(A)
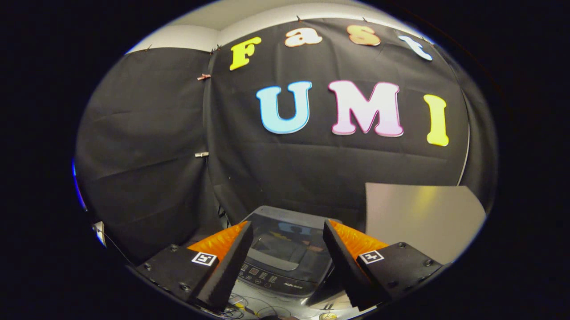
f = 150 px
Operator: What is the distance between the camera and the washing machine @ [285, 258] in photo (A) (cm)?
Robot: 34.9 centimetres.
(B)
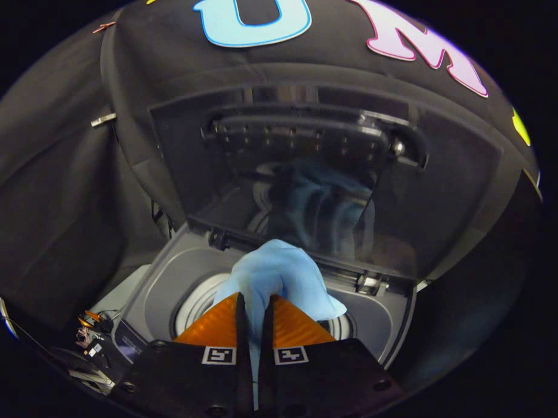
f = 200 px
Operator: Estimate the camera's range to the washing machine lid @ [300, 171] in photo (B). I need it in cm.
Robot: 17.5 centimetres.
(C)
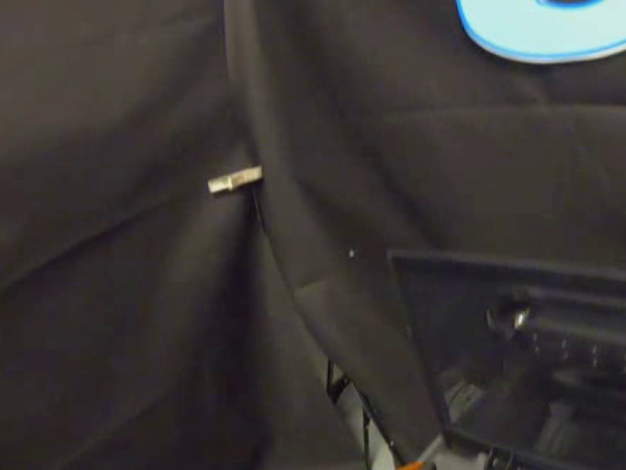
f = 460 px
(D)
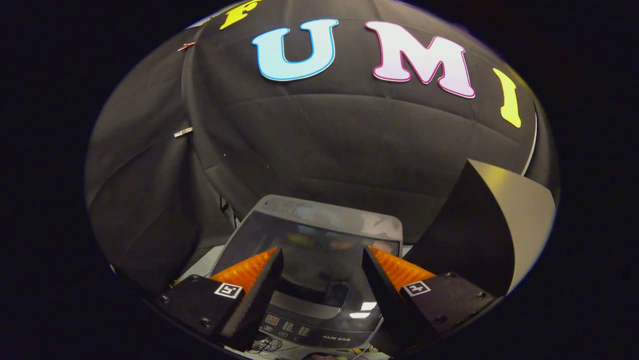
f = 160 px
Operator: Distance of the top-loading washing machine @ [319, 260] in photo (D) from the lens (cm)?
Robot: 29.0 centimetres.
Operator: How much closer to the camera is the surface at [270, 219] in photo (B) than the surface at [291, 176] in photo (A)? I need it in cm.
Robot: 60.1 centimetres.
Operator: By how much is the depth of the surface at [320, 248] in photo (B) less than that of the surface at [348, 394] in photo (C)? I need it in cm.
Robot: 97.8 centimetres.
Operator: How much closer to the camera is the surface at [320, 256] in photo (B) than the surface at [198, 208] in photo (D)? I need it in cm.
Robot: 60.1 centimetres.
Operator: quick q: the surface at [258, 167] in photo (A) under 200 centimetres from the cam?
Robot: Yes.
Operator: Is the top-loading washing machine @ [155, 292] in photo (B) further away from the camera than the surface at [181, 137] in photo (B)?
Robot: Yes.
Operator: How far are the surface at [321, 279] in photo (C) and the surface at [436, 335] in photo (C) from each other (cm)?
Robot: 66.3 centimetres.
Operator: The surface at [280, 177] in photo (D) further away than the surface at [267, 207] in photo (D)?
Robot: Yes.
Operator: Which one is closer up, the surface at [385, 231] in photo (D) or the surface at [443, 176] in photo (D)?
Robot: The surface at [385, 231] in photo (D).
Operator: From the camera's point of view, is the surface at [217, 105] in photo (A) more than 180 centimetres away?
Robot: No.
